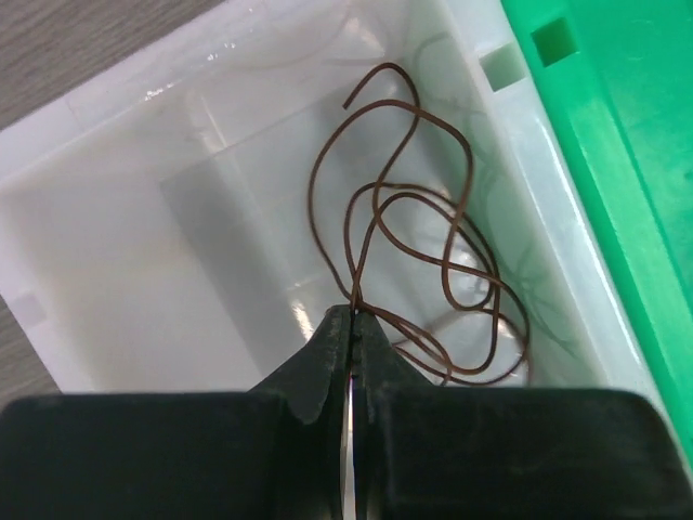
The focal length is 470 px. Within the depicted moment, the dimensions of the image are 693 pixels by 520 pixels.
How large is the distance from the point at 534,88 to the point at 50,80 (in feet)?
0.559

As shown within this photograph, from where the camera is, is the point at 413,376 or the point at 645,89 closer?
the point at 413,376

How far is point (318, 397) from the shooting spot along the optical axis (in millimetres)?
80

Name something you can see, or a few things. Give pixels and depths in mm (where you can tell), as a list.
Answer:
- green bin (678,217): 160 mm
- white bin (93,248): 123 mm
- thin brown cable (407,202)

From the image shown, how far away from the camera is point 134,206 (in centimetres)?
15.0

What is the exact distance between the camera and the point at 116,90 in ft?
0.307

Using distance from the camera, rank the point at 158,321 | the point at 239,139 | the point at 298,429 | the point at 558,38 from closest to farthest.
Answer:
the point at 298,429 < the point at 558,38 < the point at 158,321 < the point at 239,139

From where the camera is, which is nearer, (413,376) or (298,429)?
(298,429)

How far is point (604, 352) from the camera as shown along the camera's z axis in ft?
0.311

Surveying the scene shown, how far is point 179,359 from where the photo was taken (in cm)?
13.8

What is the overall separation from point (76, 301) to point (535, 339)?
0.475ft

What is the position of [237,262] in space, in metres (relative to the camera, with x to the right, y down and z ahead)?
(-0.041, 0.001, 0.177)

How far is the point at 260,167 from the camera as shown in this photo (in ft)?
0.557

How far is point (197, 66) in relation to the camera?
0.092 m

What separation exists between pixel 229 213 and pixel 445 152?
0.267 ft

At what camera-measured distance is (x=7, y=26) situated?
0.170 meters

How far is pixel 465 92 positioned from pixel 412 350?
0.106m

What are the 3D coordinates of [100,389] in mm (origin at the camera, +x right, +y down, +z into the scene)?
(-56, 30, 107)
